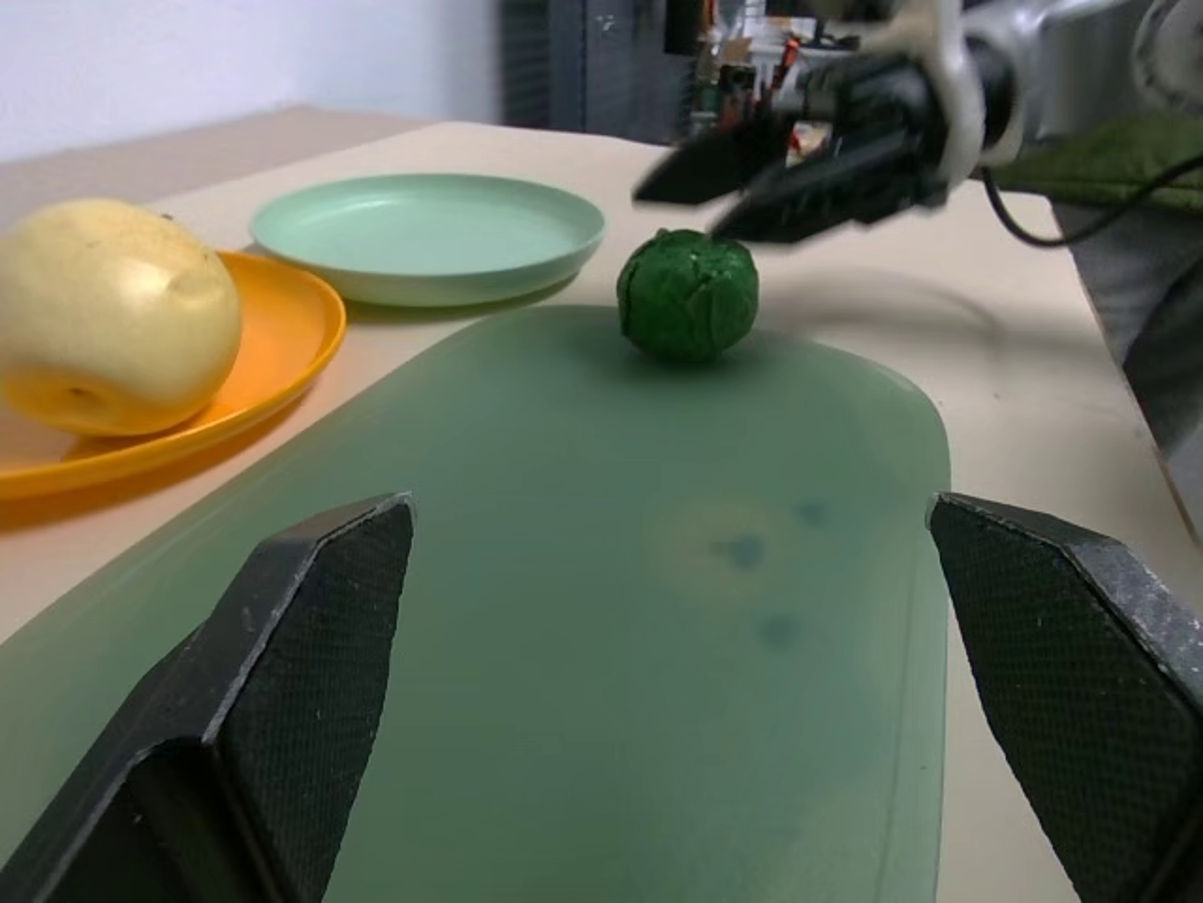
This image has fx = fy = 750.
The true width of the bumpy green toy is 53 mm.
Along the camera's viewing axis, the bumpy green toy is 277 mm out.
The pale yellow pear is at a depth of 214 mm.
